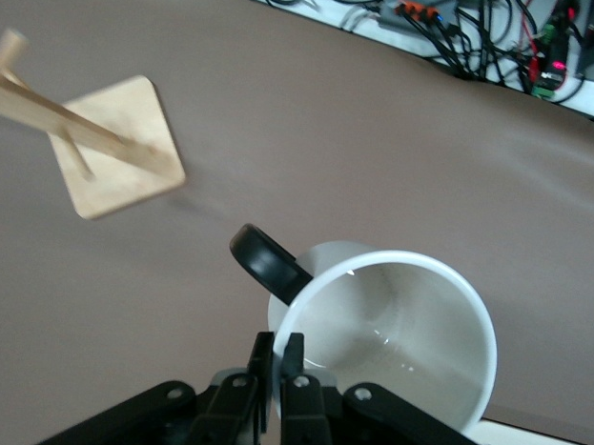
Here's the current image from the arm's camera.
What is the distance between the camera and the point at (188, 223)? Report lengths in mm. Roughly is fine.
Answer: 526 mm
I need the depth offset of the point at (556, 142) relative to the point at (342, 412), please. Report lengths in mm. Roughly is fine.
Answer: 413 mm
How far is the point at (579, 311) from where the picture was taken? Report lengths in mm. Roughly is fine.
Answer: 513 mm
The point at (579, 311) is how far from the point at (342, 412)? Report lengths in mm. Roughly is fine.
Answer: 565 mm
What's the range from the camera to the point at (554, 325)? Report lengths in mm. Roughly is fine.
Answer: 513 mm
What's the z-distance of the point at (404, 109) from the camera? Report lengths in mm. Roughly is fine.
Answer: 526 mm
